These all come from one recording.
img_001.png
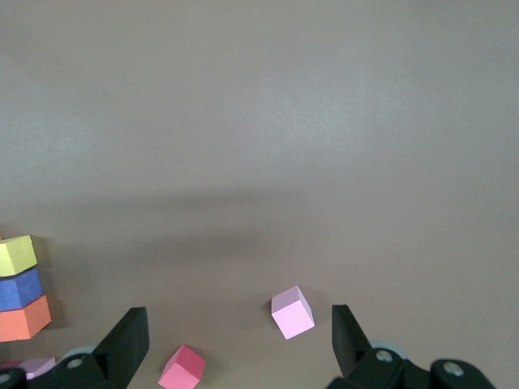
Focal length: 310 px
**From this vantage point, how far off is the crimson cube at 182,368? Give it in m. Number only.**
0.599

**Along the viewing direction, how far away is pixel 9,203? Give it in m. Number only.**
0.622

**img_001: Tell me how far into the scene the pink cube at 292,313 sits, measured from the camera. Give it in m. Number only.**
0.575

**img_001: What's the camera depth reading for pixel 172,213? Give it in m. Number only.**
0.615

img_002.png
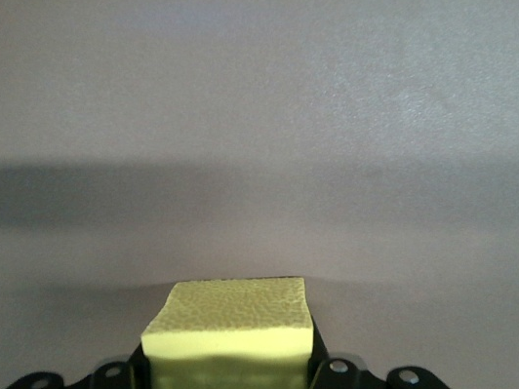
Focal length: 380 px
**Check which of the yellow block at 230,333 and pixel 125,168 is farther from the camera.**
pixel 125,168

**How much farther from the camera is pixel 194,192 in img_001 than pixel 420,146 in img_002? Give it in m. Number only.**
0.439

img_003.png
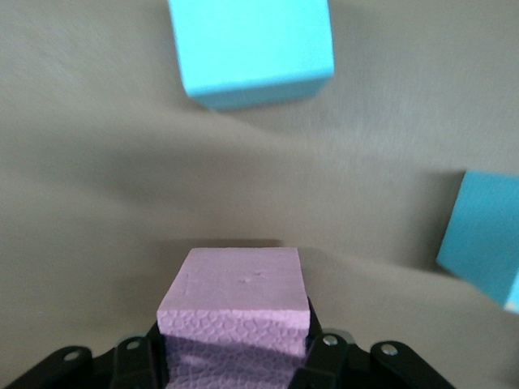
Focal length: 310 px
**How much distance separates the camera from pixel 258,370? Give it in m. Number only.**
0.126

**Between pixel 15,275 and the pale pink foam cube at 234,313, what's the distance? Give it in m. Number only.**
0.174

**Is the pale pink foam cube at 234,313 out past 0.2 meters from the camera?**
no

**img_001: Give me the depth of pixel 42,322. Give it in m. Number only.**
0.628

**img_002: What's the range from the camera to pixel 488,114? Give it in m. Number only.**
0.168

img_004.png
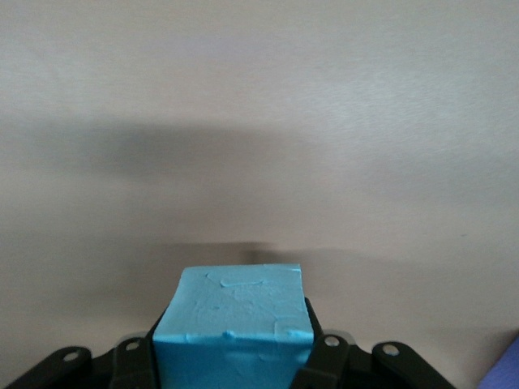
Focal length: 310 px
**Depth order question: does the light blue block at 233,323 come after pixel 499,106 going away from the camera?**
no

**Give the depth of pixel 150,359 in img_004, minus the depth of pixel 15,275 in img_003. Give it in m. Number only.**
-0.102

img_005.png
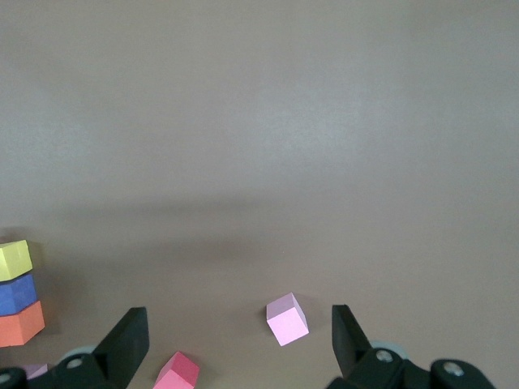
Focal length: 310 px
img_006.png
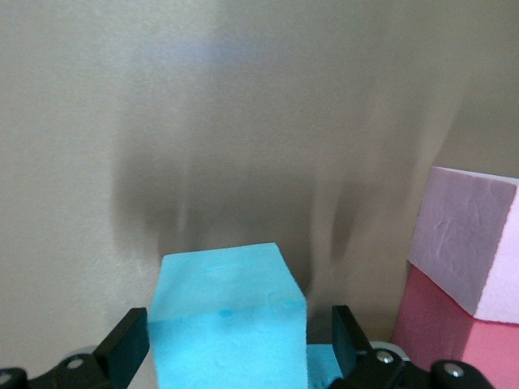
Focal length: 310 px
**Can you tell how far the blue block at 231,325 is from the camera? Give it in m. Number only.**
0.117

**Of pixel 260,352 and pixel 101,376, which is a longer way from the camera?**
pixel 260,352

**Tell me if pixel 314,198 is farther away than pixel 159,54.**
yes

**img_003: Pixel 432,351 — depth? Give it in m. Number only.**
0.201

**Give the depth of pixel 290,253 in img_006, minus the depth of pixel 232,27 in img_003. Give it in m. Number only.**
0.058

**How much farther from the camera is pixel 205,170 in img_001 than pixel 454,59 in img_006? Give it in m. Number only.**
0.437

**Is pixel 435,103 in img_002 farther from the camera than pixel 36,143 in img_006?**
yes

